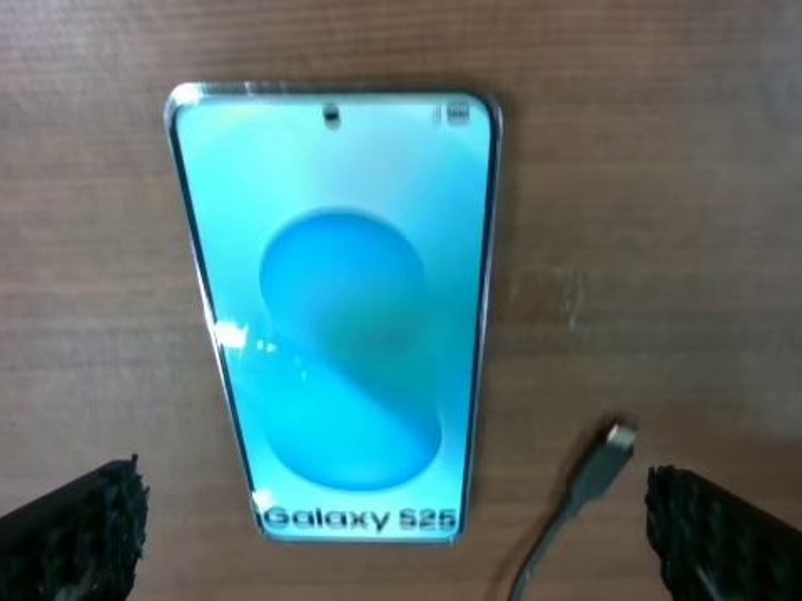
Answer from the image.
Query: Can you estimate how wide the phone actually is? A rough figure will do. Use a full sentence.
Result: From the image, the width of the phone is estimated at 3 inches.
Query: how far away is the phone from the camera in this shot
A rough figure will do. Use a full sentence.
Result: The z-distance from the camera to the phone is 5 inches.
